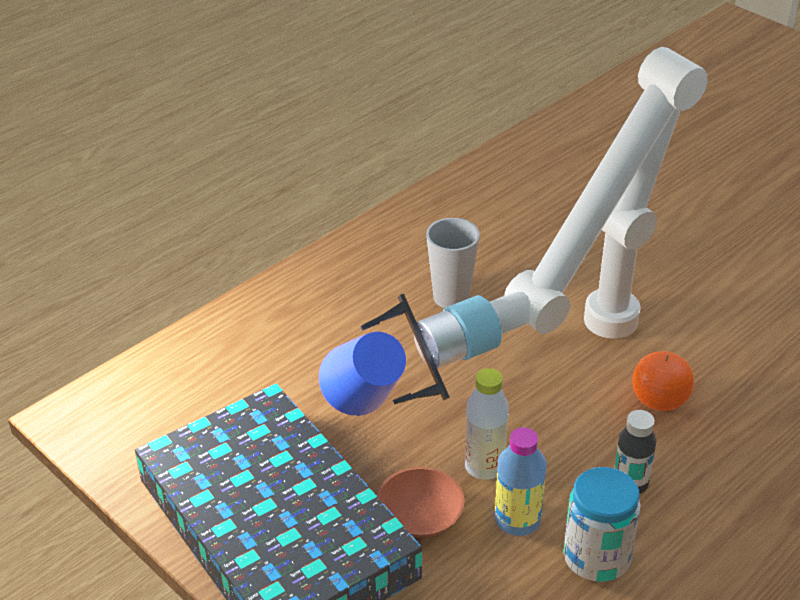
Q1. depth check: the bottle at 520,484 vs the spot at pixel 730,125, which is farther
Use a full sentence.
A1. From the camera's viewpoint, the farther of the bottle at 520,484 and the spot at pixel 730,125 is the spot at pixel 730,125.

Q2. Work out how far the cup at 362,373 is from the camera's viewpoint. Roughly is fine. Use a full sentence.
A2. In camera coordinates, the cup at 362,373 has a depth of 1.4 metres.

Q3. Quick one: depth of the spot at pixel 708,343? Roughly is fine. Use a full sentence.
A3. Relative to the camera, the spot at pixel 708,343 sits at a depth of 1.7 metres.

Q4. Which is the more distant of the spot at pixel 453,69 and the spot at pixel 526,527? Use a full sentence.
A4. Between the spot at pixel 453,69 and the spot at pixel 526,527, the object deeper in the scene is the spot at pixel 453,69.

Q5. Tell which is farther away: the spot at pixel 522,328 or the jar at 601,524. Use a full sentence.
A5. As for the spot at pixel 522,328 and the jar at 601,524, the farther away is the spot at pixel 522,328.

